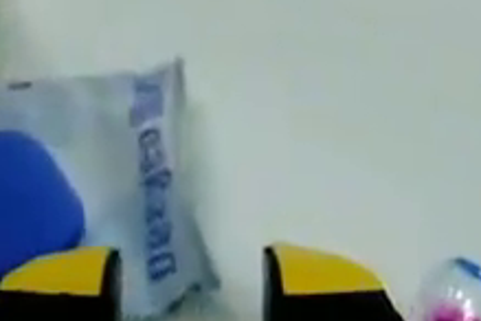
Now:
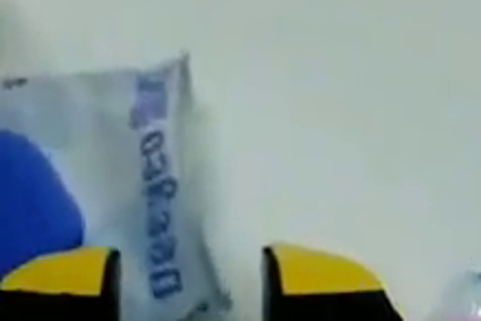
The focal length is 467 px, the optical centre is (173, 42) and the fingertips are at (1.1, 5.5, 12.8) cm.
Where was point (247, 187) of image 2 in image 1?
[240, 184]
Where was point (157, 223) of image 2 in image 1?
[153, 210]
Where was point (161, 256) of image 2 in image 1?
[157, 241]
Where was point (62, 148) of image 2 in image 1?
[64, 146]
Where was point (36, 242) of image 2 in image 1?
[36, 238]
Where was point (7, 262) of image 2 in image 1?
[9, 258]
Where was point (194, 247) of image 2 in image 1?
[188, 233]
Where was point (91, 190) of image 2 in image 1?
[91, 184]
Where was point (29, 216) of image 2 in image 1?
[32, 209]
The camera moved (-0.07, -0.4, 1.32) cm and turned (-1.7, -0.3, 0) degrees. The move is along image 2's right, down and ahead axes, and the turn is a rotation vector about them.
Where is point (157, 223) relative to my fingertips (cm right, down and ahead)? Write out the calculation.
Match in image 1: (153, 210)
Lens distortion: noticeable, but triangulation still works here
With the camera's turn undone = (153, 210) rotated by (1.7, 0.3, 0) degrees = (156, 194)
Disparity in y = 194 - 223 = -29 px
Pixels from centre = 194 - 42 = 152 px
Depth = (focal length * move down - pixels from centre * move ahead) / disparity = (467 * (-0.4) - 152 * 1.32) / (-29) = (-186.8 - 200.64) / (-29) = -387.44 / (-29) = 13.4 cm
Right of the camera ~ -0.5 cm
Down from the camera ~ 5.5 cm
Offset = (right, down, depth) - fingertips = (-0.5, 5.5, 13.4) - (1.1, 5.5, 12.8) = (-1.6, 0.0, 0.6) cm
Is that point where the fingertips would close? maybe
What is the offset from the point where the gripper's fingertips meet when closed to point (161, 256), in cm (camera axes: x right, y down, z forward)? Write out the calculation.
Match in image 1: (157, 241)
Lens distortion: noticeable, but triangulation still works here
With the camera's turn undone = (157, 241) rotated by (1.7, 0.3, 0) degrees = (160, 225)
Disparity in y = 225 - 256 = -31 px
Pixels from centre = 225 - 42 = 183 px
Depth = (focal length * move down - pixels from centre * move ahead) / disparity = (467 * (-0.4) - 183 * 1.32) / (-31) = (-186.8 - 241.56) / (-31) = -428.36 / (-31) = 13.8 cm
Right of the camera ~ -0.4 cm
Down from the camera ~ 6.8 cm
Offset = (right, down, depth) - fingertips = (-0.4, 6.8, 13.8) - (1.1, 5.5, 12.8) = (-1.5, 1.3, 1.0) cm
Is that point where the fingertips would close? maybe
